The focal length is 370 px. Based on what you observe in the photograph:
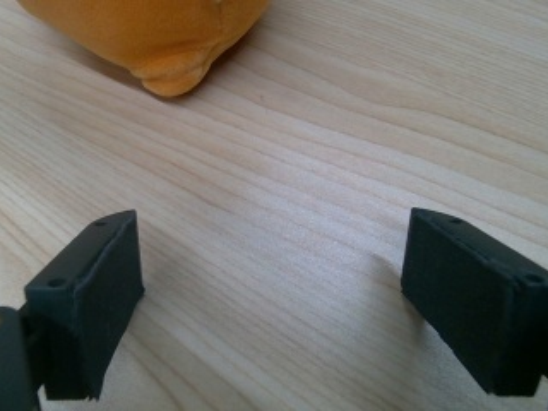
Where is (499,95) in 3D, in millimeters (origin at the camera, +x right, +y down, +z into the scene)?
(86, -43, 151)

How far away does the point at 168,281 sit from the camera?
0.338 feet

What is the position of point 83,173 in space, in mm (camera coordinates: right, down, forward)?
(-64, -11, 118)

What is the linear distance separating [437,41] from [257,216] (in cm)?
11.6

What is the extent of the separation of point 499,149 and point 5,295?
6.46 inches

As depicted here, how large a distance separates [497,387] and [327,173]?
7.5 cm

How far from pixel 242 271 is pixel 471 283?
0.058 meters

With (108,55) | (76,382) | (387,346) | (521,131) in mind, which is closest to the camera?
(76,382)

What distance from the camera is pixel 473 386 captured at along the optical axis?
0.097m

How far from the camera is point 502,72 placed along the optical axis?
0.517 ft

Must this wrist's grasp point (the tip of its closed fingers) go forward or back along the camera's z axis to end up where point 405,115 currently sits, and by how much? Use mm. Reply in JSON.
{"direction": "forward", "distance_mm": 29}

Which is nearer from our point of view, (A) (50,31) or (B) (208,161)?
(B) (208,161)

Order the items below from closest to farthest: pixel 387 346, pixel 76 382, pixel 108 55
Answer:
pixel 76 382 < pixel 387 346 < pixel 108 55

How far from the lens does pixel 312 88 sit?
145 millimetres

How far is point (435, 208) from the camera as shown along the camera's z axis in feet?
0.402

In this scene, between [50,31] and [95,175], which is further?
[50,31]

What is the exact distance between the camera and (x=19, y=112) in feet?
0.424

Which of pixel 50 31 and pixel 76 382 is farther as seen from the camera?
pixel 50 31

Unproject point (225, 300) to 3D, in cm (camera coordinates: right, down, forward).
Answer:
(-1.4, 2.6, 10.2)

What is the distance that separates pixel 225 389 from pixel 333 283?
40 millimetres

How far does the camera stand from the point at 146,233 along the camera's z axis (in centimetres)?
11.0

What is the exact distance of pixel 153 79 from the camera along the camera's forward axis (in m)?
0.125

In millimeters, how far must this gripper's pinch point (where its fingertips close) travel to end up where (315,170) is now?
27

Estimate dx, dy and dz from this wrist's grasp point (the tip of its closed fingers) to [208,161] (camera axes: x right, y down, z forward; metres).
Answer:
(-0.021, -0.021, 0.012)

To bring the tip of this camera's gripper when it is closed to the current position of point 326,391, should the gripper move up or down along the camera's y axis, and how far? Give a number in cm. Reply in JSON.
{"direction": "down", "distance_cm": 3.9}

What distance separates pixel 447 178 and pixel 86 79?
0.451 feet

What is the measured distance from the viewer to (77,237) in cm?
7.1
